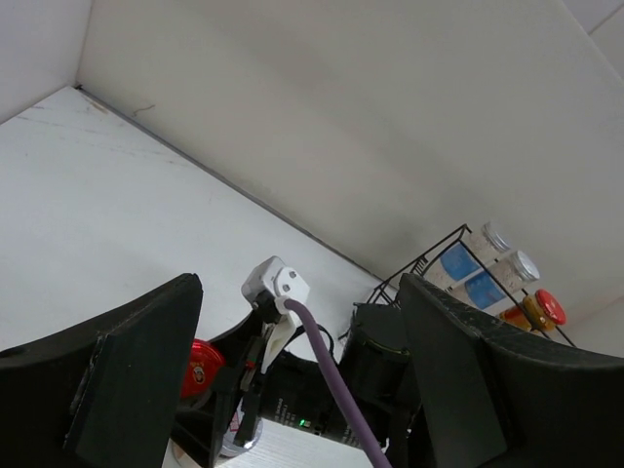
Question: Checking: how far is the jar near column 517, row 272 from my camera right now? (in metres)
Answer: Looks like 0.618 m.

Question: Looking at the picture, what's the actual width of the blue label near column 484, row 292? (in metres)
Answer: I'd put it at 0.052 m.

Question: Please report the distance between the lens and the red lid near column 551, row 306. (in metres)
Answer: The depth is 0.630 m.

